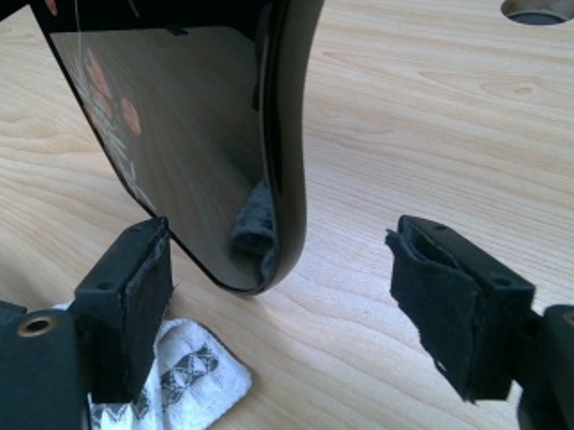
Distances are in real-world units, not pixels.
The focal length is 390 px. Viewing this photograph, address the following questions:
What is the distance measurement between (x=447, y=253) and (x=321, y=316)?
0.109 m

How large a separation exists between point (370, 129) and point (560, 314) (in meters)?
0.196

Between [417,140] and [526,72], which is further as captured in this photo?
[526,72]

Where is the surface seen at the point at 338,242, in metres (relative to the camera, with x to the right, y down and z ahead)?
(0.026, 0.014, 0.206)

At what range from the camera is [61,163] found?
10.78 inches

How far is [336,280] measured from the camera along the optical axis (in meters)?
0.193

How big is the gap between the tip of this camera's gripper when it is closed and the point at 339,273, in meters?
0.090

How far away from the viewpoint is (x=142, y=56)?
11.3 centimetres

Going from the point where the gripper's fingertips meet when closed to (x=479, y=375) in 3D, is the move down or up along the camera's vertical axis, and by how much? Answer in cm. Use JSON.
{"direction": "down", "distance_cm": 2.3}

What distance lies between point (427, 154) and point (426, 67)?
3.37 inches

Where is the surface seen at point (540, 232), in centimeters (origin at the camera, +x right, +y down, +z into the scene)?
(11.9, 0.8, 19.6)

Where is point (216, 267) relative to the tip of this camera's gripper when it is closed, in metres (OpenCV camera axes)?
(-0.031, 0.019, 0.070)

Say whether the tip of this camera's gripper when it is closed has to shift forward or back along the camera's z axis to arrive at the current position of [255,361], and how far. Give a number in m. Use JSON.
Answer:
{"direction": "forward", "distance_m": 0.062}

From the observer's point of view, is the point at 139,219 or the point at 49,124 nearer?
the point at 139,219

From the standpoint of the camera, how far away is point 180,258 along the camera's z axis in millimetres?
211

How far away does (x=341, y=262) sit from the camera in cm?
19.9

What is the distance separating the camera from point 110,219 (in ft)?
0.771

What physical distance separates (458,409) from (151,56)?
6.51 inches

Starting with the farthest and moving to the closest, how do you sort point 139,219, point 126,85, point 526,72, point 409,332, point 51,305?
point 526,72
point 139,219
point 51,305
point 409,332
point 126,85

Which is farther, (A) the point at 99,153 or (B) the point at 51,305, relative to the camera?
(A) the point at 99,153

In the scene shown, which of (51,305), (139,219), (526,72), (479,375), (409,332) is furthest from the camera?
(526,72)

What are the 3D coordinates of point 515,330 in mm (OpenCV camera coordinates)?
(40, 20, 73)

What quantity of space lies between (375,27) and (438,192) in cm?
17.4

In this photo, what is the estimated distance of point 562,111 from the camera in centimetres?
24.1

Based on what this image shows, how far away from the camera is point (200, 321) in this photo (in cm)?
18.8

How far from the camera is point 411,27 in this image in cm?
31.3
